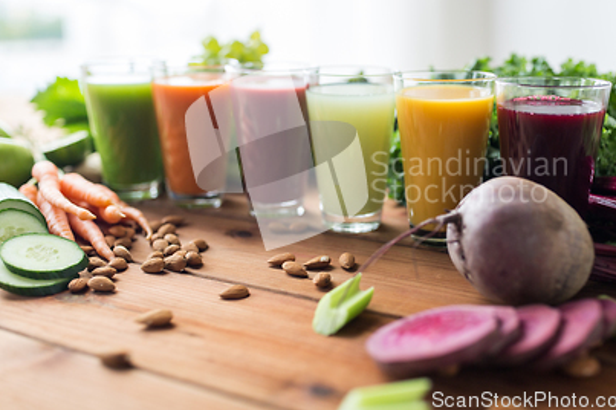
Jaw opening for the beetroot at (x=520, y=242)? Measure in metres. Just the number.
0.087
How long is the glass of pink juice at (x=272, y=138) in reality? Measure in metres. Just the number.
0.120
Hey, how wide's the glass of orange juice at (x=442, y=139)? Measure in metres. Just the number.
0.061
Does a 0.1 m opening suffice to grasp the glass of green juice at (x=352, y=143) across its width?
Yes
